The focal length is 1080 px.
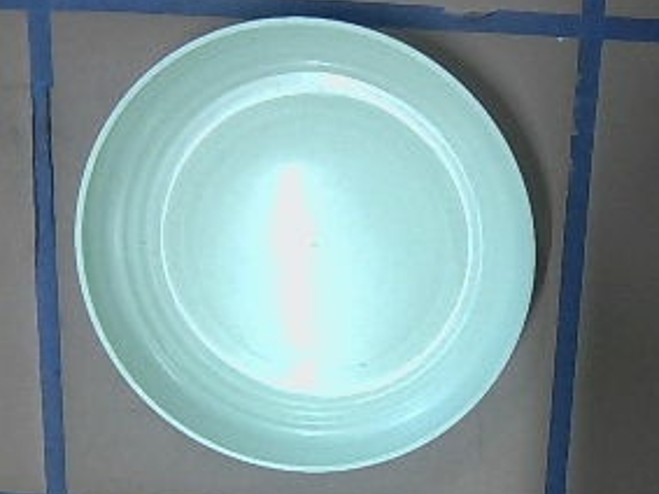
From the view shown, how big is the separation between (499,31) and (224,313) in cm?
17.8

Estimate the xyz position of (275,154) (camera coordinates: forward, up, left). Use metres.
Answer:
(0.495, 0.041, 0.023)

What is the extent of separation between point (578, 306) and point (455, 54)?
4.95 inches

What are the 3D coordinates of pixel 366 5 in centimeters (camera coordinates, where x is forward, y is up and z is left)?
(48.5, 10.6, -1.7)

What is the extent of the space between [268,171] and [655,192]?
17.4 centimetres

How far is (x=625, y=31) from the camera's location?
1.533 feet

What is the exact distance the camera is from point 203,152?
50.0cm

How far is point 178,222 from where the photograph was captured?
1.658 ft

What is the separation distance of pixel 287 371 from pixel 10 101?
0.568 feet

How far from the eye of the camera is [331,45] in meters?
0.482

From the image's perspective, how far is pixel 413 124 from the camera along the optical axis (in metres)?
0.483

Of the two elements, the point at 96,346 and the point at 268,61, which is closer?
the point at 268,61

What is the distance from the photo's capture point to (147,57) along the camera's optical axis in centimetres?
50.4

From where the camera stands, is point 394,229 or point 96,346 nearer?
point 394,229

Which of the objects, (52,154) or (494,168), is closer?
(494,168)

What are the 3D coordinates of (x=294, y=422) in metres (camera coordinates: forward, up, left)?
(0.506, -0.082, 0.016)

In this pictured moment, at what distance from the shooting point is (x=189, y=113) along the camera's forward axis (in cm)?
49.8

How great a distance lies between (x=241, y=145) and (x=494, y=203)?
0.116 metres

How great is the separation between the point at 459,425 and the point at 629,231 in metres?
0.120

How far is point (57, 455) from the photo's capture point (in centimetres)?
53.2

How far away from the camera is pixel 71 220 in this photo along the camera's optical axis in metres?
0.518
